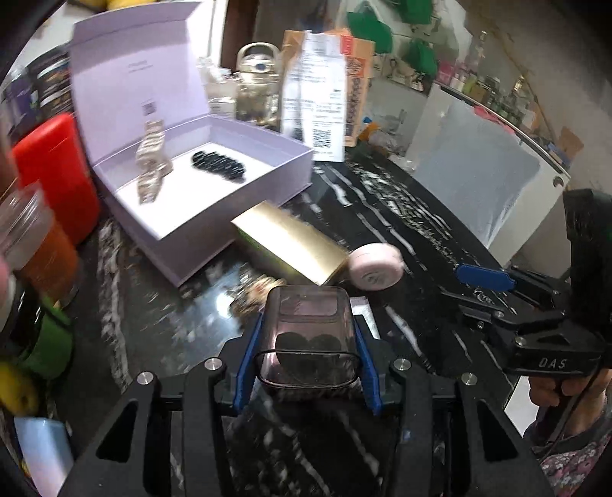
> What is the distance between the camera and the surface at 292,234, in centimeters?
20
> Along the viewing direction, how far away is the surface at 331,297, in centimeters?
11
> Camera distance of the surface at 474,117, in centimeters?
61
